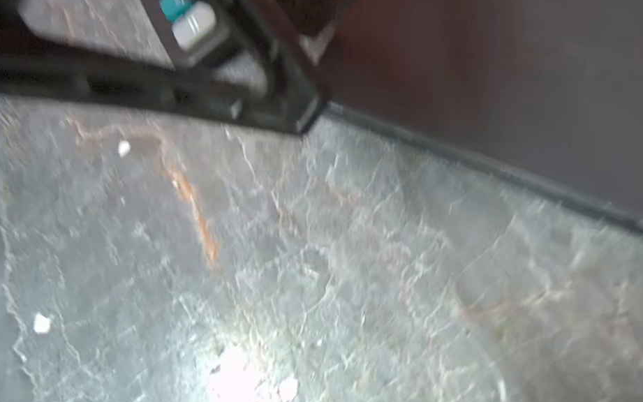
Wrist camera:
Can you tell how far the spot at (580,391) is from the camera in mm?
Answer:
146 mm
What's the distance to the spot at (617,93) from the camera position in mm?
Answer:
153 mm
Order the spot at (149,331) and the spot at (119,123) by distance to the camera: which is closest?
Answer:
The spot at (149,331)
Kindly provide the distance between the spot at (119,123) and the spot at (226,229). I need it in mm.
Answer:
89 mm
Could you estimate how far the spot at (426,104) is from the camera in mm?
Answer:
181 mm
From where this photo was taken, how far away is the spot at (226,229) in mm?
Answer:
225 mm
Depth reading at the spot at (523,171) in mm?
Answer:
156 mm
